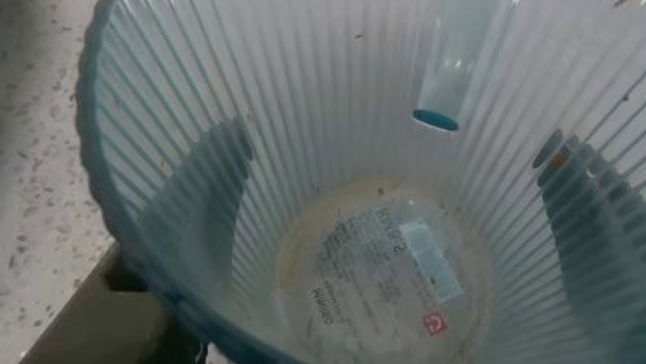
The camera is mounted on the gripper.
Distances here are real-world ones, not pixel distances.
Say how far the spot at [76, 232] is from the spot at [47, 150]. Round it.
about 4 centimeters
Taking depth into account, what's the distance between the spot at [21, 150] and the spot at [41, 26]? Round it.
about 6 centimeters
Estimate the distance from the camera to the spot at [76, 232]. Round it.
about 18 centimeters
